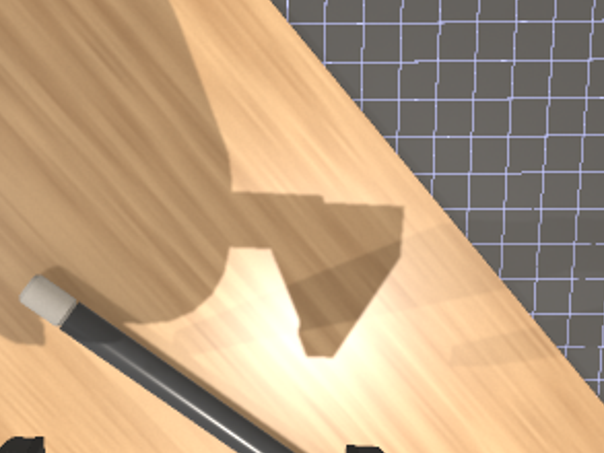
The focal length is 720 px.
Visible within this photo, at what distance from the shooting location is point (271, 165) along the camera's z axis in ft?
0.60

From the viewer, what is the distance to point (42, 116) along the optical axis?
174 mm

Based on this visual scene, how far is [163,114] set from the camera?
177 mm

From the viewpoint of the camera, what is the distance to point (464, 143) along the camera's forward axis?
189mm

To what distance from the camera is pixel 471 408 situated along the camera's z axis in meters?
0.20
